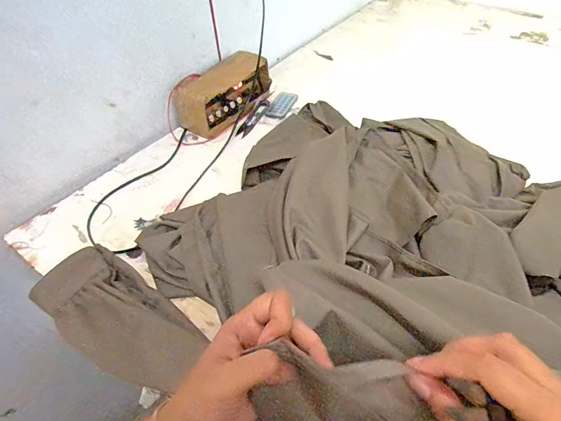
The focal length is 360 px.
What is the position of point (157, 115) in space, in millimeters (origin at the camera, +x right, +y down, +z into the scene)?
(-209, -162, 623)

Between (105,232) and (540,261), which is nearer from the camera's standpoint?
(540,261)

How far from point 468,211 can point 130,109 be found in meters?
0.506

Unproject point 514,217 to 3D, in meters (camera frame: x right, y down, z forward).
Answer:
(0.270, 0.008, 0.407)

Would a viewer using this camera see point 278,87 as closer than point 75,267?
No

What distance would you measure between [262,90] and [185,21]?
17.8 centimetres

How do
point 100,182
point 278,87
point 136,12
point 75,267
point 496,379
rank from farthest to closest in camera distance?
1. point 278,87
2. point 100,182
3. point 136,12
4. point 75,267
5. point 496,379

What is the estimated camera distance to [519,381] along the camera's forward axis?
185mm

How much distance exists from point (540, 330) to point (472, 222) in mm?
141

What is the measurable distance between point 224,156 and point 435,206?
13.84 inches

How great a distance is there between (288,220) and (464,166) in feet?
0.832

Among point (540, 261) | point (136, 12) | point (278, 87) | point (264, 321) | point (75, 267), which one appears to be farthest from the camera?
point (278, 87)

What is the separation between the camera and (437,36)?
0.890 meters

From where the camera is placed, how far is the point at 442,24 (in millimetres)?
917

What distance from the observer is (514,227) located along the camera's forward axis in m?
0.397

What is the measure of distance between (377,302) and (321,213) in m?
0.110

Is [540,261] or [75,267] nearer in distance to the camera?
[540,261]

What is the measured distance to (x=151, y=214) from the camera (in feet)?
1.725

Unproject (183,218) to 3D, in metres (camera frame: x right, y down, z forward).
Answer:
(-0.125, 0.010, 0.471)

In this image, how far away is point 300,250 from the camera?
0.355 metres

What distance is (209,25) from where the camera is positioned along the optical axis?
0.632m

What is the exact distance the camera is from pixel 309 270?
1.115 ft

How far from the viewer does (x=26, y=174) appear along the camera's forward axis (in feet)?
1.664
